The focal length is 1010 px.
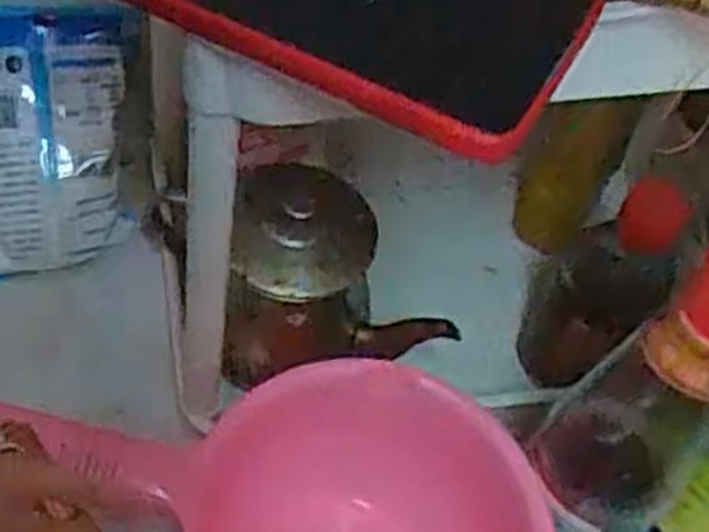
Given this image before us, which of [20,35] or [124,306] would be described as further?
[124,306]

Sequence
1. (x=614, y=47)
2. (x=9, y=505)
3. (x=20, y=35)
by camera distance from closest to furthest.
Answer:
(x=9, y=505) → (x=614, y=47) → (x=20, y=35)

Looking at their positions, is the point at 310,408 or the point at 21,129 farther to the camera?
the point at 21,129

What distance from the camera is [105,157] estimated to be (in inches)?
22.90

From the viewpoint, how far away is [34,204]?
574mm

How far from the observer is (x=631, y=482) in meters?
0.451

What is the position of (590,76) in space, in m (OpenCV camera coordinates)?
(0.080, -0.065, 0.352)

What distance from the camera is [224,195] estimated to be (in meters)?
0.381

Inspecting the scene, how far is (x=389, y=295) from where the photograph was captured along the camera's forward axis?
2.218 feet

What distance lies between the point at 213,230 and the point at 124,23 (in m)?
0.214

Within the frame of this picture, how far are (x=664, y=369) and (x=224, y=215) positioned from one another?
17.2 cm

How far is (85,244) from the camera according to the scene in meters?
0.596

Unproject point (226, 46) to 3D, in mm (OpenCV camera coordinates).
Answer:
(-39, -66, 298)

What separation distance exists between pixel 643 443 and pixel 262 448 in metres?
0.168

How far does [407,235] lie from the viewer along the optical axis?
2.218 feet

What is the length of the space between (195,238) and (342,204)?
13.5 cm

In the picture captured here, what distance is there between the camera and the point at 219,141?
13.78 inches

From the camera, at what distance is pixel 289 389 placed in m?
0.474

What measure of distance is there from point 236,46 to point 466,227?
1.239 feet

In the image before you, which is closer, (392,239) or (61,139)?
(61,139)

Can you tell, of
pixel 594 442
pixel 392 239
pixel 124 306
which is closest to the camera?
pixel 594 442

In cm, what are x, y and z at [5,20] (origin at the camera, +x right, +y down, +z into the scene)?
(-19.7, -13.9, 54.6)

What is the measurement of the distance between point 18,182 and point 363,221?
0.204 m
